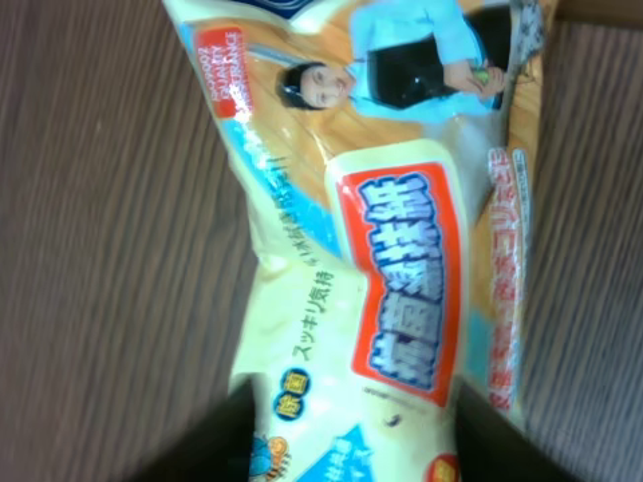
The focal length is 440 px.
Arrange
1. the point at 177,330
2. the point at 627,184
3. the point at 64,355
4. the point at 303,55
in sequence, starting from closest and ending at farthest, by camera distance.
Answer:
1. the point at 303,55
2. the point at 627,184
3. the point at 177,330
4. the point at 64,355

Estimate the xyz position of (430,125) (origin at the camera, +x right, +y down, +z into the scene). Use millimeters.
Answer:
(33, -35, 129)

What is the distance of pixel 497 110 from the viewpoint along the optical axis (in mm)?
131

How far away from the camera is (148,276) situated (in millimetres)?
226

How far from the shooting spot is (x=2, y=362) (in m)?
0.256

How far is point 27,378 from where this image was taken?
0.251 m

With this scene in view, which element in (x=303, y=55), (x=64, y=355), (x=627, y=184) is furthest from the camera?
(x=64, y=355)

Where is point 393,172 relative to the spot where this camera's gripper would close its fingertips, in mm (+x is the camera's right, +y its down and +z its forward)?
(16, -56, 38)

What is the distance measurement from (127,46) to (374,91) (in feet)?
0.549

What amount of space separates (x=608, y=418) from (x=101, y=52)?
0.968ft

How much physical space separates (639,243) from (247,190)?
149 millimetres

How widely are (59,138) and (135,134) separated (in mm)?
50

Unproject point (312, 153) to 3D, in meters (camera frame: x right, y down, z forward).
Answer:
(-0.002, -0.027, 0.132)

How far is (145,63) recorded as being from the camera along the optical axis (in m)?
0.229

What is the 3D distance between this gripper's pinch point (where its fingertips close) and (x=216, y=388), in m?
0.137

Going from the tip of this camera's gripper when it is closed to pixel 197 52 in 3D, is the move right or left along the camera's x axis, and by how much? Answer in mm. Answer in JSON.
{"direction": "left", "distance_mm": 41}

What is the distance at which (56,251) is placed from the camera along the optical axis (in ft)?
0.804

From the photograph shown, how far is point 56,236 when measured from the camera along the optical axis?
0.805 ft

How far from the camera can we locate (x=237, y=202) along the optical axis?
21.1cm

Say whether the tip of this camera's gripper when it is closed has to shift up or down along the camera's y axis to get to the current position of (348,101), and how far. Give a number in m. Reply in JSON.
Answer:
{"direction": "up", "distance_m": 0.076}

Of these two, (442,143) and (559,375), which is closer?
(442,143)

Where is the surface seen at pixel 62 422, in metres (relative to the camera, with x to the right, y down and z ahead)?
(-0.138, 0.097, 0.242)

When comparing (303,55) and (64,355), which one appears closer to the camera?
(303,55)

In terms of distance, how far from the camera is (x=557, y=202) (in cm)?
16.7

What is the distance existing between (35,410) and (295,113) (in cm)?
23.2

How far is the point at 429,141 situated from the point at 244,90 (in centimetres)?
5.6

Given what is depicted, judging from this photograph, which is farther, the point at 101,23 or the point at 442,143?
the point at 101,23
